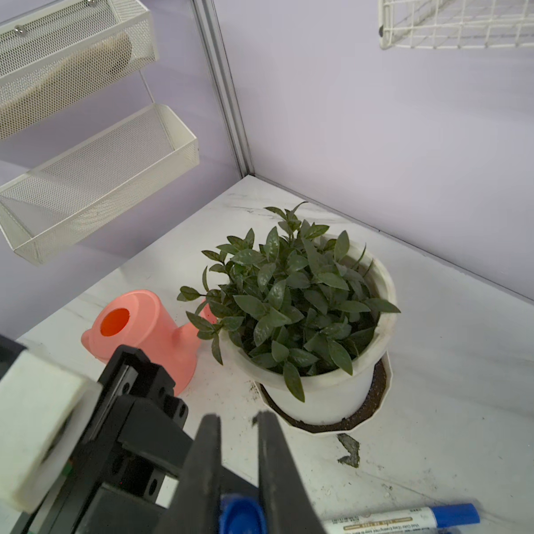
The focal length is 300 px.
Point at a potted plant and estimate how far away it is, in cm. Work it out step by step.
Location: (284, 277)
Edges: (217, 247), (373, 366)
Size in the image = sqrt((373 - 217)^2 + (366 - 247)^2) = 196 px
Physical size ≈ 16.8 cm
Distance from the camera = focal length * physical size / size in the image = 300 * 16.8 / 196 = 25.7 cm
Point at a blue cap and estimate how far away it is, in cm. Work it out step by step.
Location: (459, 514)
Edges: (435, 517), (478, 513)
Size in the image = sqrt((478 - 435)^2 + (517 - 513)^2) = 43 px
Physical size ≈ 3.4 cm
Distance from the camera = focal length * physical size / size in the image = 300 * 3.4 / 43 = 23.7 cm
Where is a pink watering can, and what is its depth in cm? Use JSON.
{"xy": [135, 321], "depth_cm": 35.5}
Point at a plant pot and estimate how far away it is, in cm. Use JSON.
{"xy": [322, 390], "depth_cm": 22.9}
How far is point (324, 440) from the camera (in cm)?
32.8
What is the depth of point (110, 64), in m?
0.420
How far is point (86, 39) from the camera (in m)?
0.377
